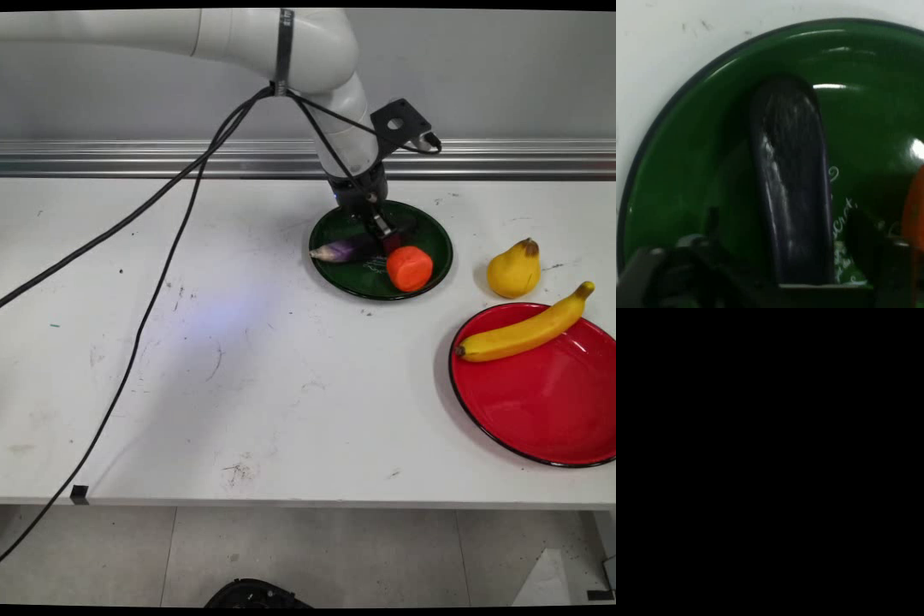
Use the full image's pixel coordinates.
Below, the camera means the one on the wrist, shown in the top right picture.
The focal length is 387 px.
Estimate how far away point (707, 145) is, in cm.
22.0
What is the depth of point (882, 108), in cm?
21.8
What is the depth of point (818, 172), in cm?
19.1
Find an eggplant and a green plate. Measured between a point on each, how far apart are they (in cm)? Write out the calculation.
Eggplant: at (791, 173), depth ≈ 19.1 cm
Green plate: at (675, 166), depth ≈ 21.8 cm
Gap in the image plane ≈ 6.0 cm
Depth gap = 21.8 − 19.1 = 2.7 cm
Distance = √(gap in the image plane² + depth gap²) = √(6.0² + 2.7²) = 6.6 cm
